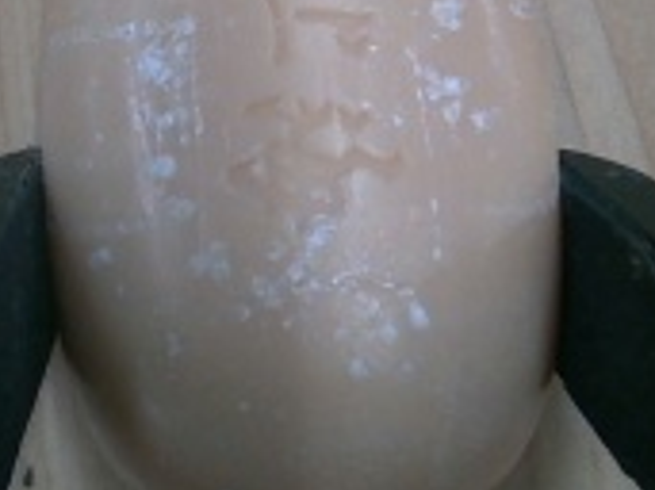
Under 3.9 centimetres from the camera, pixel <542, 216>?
No.
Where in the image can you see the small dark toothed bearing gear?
I'd need a view that shows the small dark toothed bearing gear, and this one doesn't.
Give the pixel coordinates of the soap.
<300, 151>
